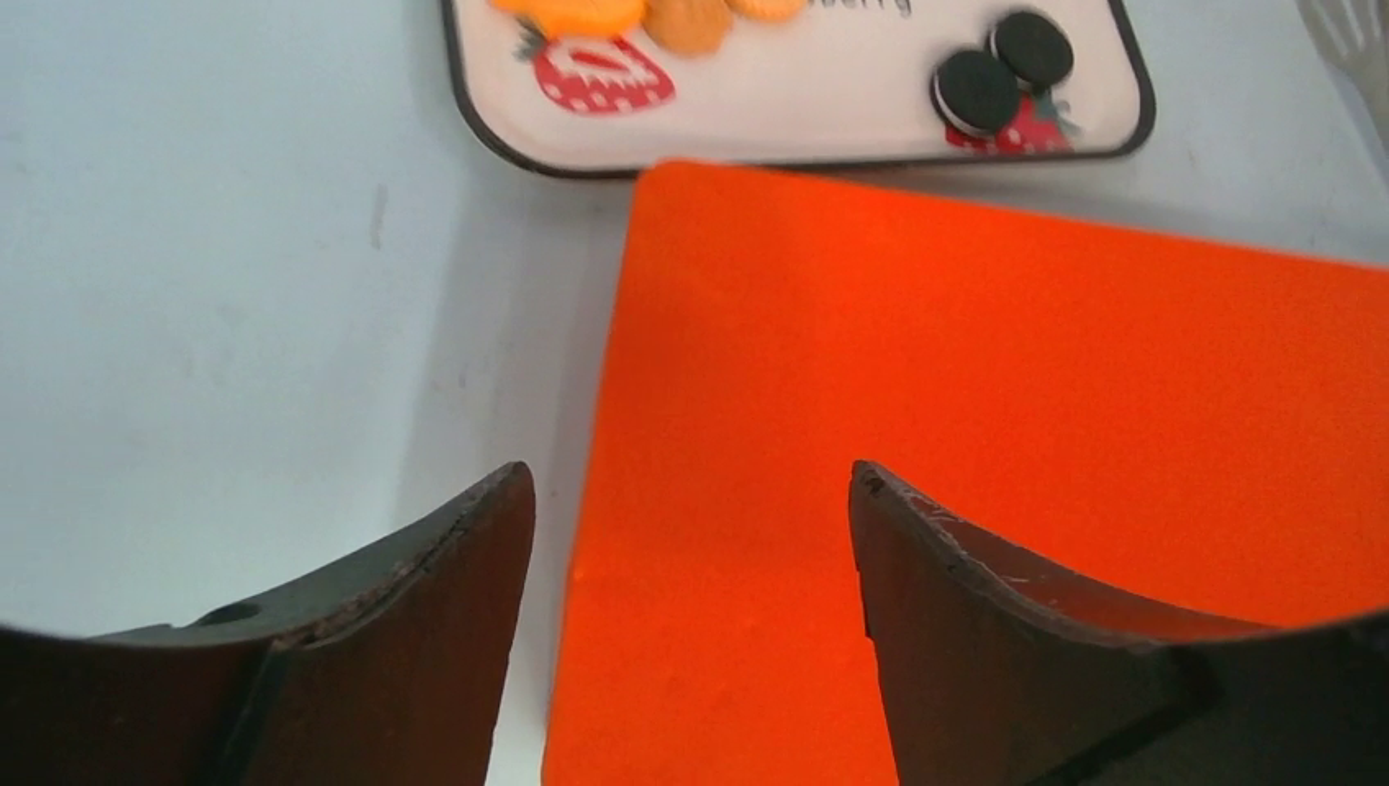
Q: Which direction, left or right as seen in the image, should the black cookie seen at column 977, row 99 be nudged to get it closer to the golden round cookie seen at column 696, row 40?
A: Left
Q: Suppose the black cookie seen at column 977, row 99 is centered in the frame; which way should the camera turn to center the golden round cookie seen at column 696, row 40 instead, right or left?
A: Left
